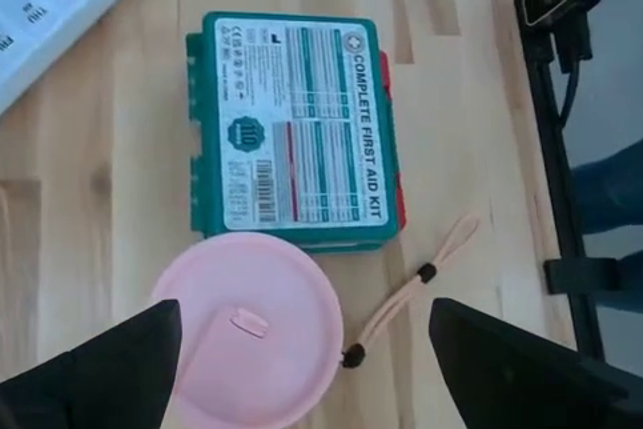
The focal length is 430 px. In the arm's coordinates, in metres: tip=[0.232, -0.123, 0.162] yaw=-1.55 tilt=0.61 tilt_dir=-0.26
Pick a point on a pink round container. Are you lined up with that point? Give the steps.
Pink round container: pixel (260, 357)
Going straight down, the gripper lands at: (256, 332)
Gap right in the picture ≈ 0.001 m
Gap up in the picture ≈ -0.011 m
Picture right, in the arm's axes = (cos(yaw), sin(yaw)) = (cos(-1.55), sin(-1.55)) = (0.021, -1.000)
Picture up, in the arm's axes = (-sin(yaw), cos(yaw)) = (1.000, 0.021)
Move = gap right × picture right + gap up × picture up = 0.001 × (0.021, -1.000) + (-0.011) × (1.000, 0.021) = (-0.011, -0.001) m
New position = tip + move = (0.232, -0.123) + (-0.011, -0.001) = (0.221, -0.124) m
Distance to move = √((-0.011)² + (-0.001)²) = 0.011 m
Lined up (within 0.02 m)? 0.011 < 0.02, so yes
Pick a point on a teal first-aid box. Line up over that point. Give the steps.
Teal first-aid box: pixel (296, 177)
Going straight down, the gripper lands at: (256, 332)
Gap right in the picture ≈ 0.027 m
Gap up in the picture ≈ 0.088 m
Picture right, in the arm's axes = (cos(yaw), sin(yaw)) = (cos(-1.55), sin(-1.55)) = (0.021, -1.000)
Picture up, in the arm's axes = (-sin(yaw), cos(yaw)) = (1.000, 0.021)
Move = gap right × picture right + gap up × picture up = 0.027 × (0.021, -1.000) + 0.088 × (1.000, 0.021) = (0.089, -0.025) m
New position = tip + move = (0.232, -0.123) + (0.089, -0.025) = (0.321, -0.148) m
Distance to move = √(0.089² + (-0.025)²) = 0.092 m
Lined up to begin with (within 0.02 m)? 0.092 ≥ 0.02, so no
